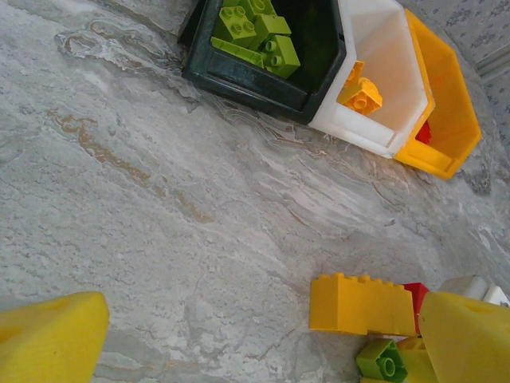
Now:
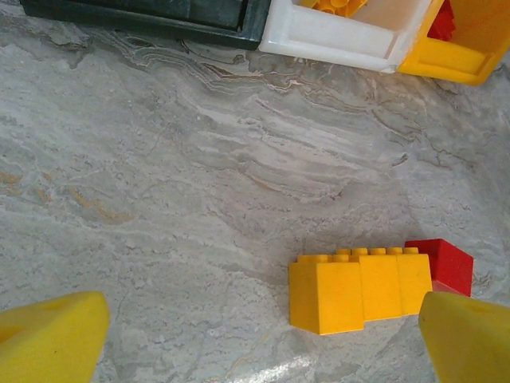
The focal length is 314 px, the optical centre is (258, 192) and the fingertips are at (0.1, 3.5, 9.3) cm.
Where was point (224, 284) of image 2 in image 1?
[267, 284]
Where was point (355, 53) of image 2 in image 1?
[367, 140]
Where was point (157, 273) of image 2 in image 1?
[224, 264]
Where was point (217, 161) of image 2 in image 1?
[269, 195]
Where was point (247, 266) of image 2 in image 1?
[283, 275]
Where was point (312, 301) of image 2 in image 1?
[332, 304]
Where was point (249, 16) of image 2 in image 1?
[309, 103]
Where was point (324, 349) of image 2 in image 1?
[331, 355]
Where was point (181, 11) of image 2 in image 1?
[267, 92]
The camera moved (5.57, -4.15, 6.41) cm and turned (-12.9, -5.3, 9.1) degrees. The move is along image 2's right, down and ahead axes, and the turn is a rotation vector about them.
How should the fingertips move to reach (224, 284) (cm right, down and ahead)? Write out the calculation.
In image 1: (267, 284)
Lens distortion: small
Without the rotation = (267, 284) rotated by (12.9, 5.3, -9.1) degrees = (304, 207)
Shift in x = 304 - 224 = 80 px
Pixels from centre = 304 - 258 = 46 px
Depth = (focal length * move right - pixels from centre * move ahead) / shift = (314 * 5.57 - 46 * 6.41) / 80 = (1748.98 - 294.86) / 80 = 1454.12 / 80 = 18.2 cm
Right of the camera = (x - centre x) * depth / focal length = (224 - 258) * 18.2 / 314 = -2.0 cm
Down from the camera = (y - centre y) * depth / focal length = (284 - 192) * 18.2 / 314 = 5.3 cm
Offset = (right, down, depth) - fingertips = (-2.0, 5.3, 18.2) - (0.1, 3.5, 9.3) = (-2.1, 1.8, 8.9) cm
Would the fingertips close on that exact spot? no
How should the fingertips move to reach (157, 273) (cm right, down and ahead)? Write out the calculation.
In image 1: (224, 264)
Lens distortion: small
Without the rotation = (224, 264) rotated by (12.9, 5.3, -9.1) degrees = (260, 194)
Shift in x = 260 - 157 = 103 px
Pixels from centre = 260 - 258 = 2 px
Depth = (focal length * move right - pixels from centre * move ahead) / shift = (314 * 5.57 - 2 * 6.41) / 103 = (1748.98 - 12.82) / 103 = 1736.16 / 103 = 16.9 cm
Right of the camera = (x - centre x) * depth / focal length = (157 - 258) * 16.9 / 314 = -5.4 cm
Down from the camera = (y - centre y) * depth / focal length = (273 - 192) * 16.9 / 314 = 4.4 cm
Offset = (right, down, depth) - fingertips = (-5.4, 4.4, 16.9) - (0.1, 3.5, 9.3) = (-5.5, 0.9, 7.6) cm
Would the fingertips close on that exact spot? no
